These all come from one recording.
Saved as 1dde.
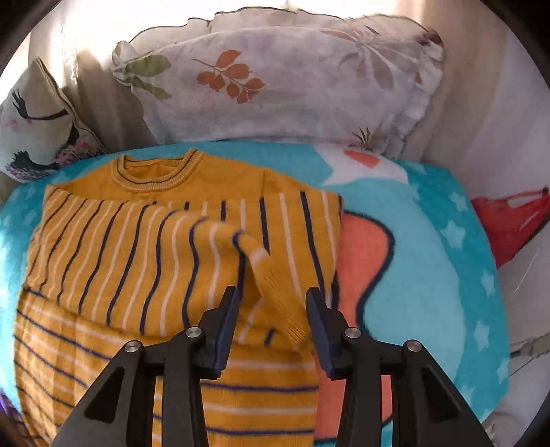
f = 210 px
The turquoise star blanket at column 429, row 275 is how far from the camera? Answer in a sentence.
It's about 7.8 in away.
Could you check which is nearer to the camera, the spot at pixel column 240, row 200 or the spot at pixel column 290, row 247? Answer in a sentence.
The spot at pixel column 290, row 247 is in front.
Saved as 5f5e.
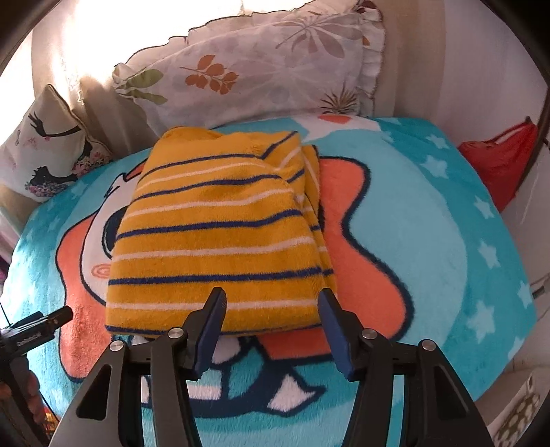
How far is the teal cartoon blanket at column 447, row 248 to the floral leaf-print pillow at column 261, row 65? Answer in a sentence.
I get 14.0 in.
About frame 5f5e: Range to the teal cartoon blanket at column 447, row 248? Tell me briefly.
Somewhere near 7.1 in.
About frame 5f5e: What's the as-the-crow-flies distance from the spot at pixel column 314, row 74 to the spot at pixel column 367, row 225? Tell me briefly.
10.2 in
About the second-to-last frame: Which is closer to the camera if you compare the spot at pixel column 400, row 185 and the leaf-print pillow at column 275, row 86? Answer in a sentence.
The leaf-print pillow at column 275, row 86 is closer.
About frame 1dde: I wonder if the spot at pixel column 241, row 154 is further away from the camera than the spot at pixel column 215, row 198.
Yes
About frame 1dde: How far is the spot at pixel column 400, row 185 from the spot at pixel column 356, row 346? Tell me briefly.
Looks like 11.0 in.
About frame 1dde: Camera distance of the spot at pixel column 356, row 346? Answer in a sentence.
It's about 2.7 in away.
